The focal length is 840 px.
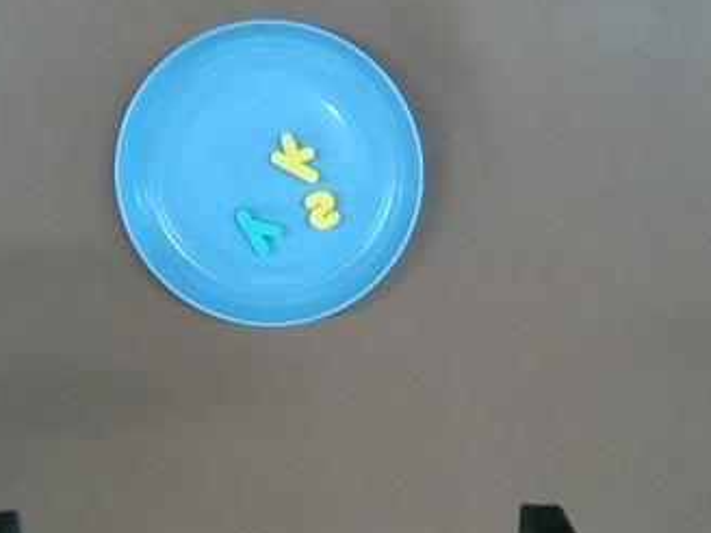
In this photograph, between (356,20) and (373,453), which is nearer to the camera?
(356,20)

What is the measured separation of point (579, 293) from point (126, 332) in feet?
1.022

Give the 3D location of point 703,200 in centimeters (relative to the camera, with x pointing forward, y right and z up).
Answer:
(57.3, 23.5, 4.6)

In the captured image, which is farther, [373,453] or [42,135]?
[373,453]

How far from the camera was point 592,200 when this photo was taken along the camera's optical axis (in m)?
0.570

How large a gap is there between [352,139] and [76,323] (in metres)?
0.226

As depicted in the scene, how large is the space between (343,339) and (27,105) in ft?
0.866

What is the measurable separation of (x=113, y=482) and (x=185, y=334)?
12.0cm

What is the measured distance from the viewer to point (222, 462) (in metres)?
0.597

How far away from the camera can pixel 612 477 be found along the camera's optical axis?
610 millimetres

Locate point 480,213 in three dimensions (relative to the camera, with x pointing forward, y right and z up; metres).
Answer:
(0.569, 0.084, 0.037)

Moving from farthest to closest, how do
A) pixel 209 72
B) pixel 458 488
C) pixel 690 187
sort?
pixel 458 488
pixel 690 187
pixel 209 72

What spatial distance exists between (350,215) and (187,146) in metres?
0.116

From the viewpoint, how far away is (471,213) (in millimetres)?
569

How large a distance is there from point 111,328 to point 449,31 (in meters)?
0.303

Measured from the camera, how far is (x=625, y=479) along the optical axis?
2.004 ft

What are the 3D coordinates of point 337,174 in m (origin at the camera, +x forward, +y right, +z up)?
(0.554, -0.012, 0.062)

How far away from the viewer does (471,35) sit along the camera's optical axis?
1.787ft

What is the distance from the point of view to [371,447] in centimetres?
59.9

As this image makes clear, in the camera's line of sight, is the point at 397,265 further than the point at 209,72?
Yes

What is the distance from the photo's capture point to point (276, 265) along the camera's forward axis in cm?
56.6

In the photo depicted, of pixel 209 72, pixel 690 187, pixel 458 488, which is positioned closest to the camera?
pixel 209 72

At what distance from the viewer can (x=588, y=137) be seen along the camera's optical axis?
1.842 ft
